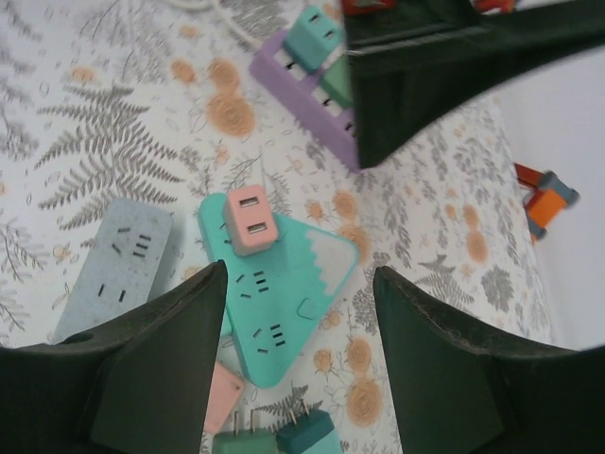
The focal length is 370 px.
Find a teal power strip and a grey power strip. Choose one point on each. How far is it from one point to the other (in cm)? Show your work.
Teal power strip: pixel (282, 288), depth ~ 28.4 cm
Grey power strip: pixel (120, 267), depth ~ 24.5 cm
Gap across the image ~ 10.7 cm
Depth gap = 28.4 - 24.5 = 3.9 cm
Total distance = sqrt(gap across the image**2 + depth gap**2) = sqrt(10.7**2 + 3.9**2) = 11.4 cm
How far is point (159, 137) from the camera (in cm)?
30.9
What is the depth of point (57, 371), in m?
0.049
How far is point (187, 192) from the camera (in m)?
0.309
